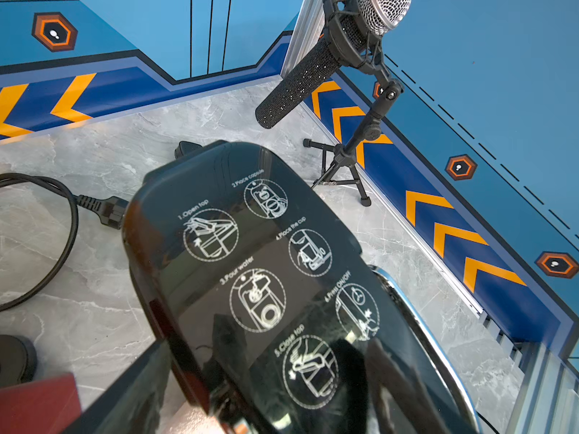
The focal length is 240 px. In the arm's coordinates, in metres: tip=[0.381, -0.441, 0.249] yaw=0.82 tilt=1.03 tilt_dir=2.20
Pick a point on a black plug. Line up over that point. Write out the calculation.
Black plug: pixel (109, 208)
Spot straight below the gripper: (269, 350)
Offset right in the image ≈ -0.146 m
Offset up in the image ≈ 0.156 m
Image right, in the arm's axes = (cos(yaw), sin(yaw)) = (cos(0.82), sin(0.82)) = (0.682, 0.731)
Image up, in the arm's axes = (-sin(yaw), cos(yaw)) = (-0.731, 0.682)
Move = offset right × image right + offset up × image up = -0.146 × (0.682, 0.731) + 0.156 × (-0.731, 0.682) = (-0.214, 0.000) m
Target = tip + move = (0.381, -0.441) + (-0.214, 0.000) = (0.167, -0.441) m
Length of the move = √((-0.214)² + 0.000²) = 0.214 m
Already lined up (within 0.02 m)? 0.214 ≥ 0.02, so no
